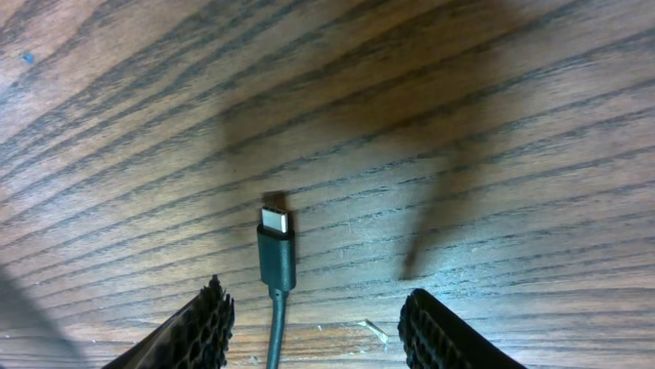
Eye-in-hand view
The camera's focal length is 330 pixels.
Prompt: Would pixel x=241, y=342 be farther from the viewpoint than pixel x=220, y=194?
Response: yes

Prompt: quick q: pixel x=96, y=293 under 30 centimetres from the cam?
Response: yes

Prompt: Pixel x=616, y=142 to pixel x=530, y=109, how far?
Response: ~2.1 centimetres

Prompt: Depth check: is pixel x=530, y=109 in front of pixel x=378, y=279 from the camera's point of view?
Response: yes

Prompt: Give me the depth of pixel x=364, y=167.
Response: ~8.8 centimetres

Prompt: Along the viewing direction, how far away is pixel x=616, y=142?
Response: ~7.4 centimetres

